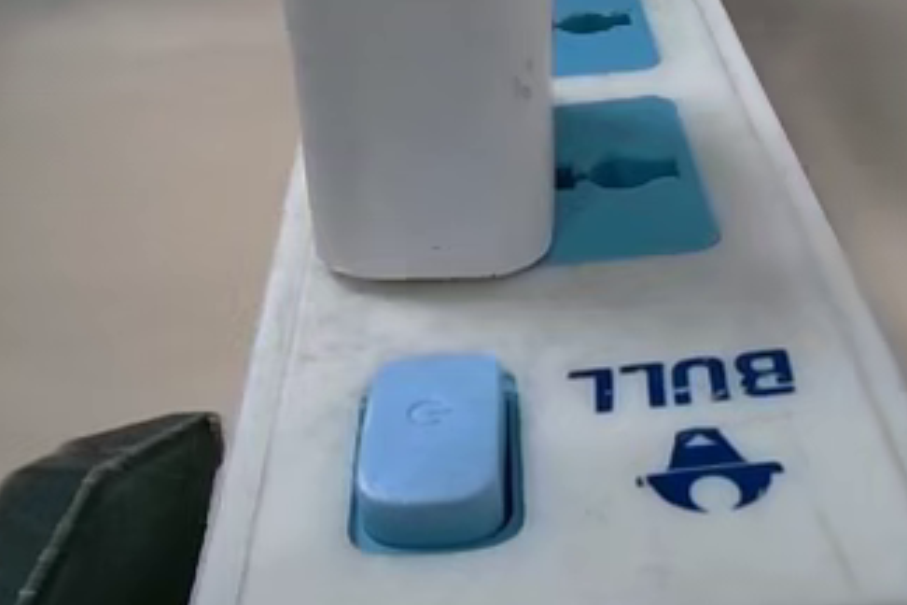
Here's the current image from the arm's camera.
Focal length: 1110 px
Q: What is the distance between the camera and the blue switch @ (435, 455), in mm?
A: Along the camera's viewing axis, the blue switch @ (435, 455) is 79 mm out.
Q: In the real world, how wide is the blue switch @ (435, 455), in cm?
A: The width across the blue switch @ (435, 455) works out to 1.1 cm.
